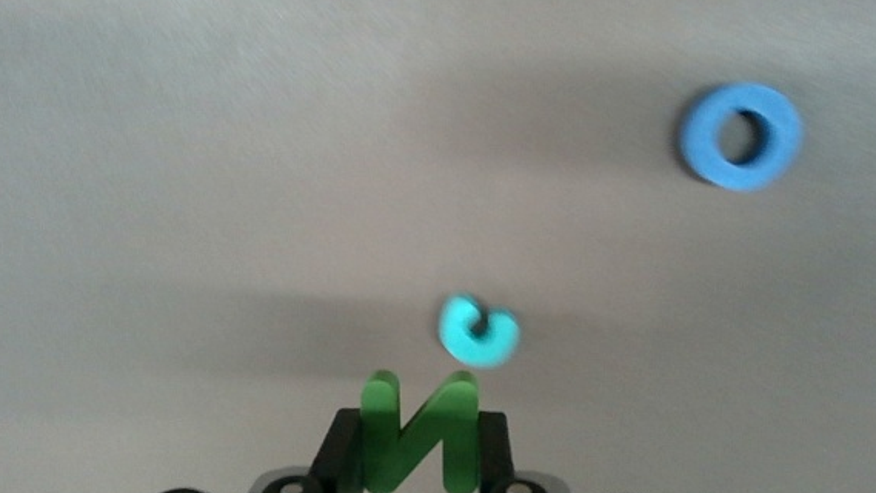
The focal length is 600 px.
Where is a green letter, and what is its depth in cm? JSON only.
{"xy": [447, 418], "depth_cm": 14.7}
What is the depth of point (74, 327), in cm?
22.0
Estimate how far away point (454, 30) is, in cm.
18.6
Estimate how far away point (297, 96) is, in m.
0.19
